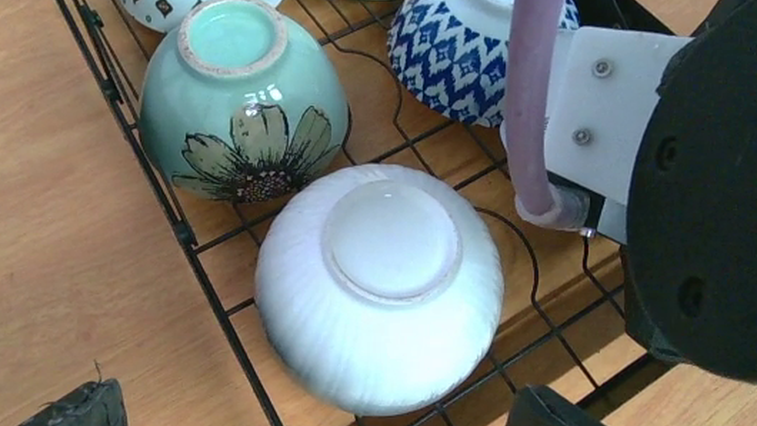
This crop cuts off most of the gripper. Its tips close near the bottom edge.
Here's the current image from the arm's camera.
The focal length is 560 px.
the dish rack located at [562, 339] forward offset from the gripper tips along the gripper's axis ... 0.164 m
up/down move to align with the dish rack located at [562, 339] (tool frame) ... Down 0.112 m
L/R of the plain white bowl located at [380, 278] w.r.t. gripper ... Right
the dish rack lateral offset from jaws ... Right 0.128 m
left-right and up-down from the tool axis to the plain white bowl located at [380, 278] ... Right 0.024 m; down 0.043 m
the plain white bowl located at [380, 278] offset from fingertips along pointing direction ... 0.113 m
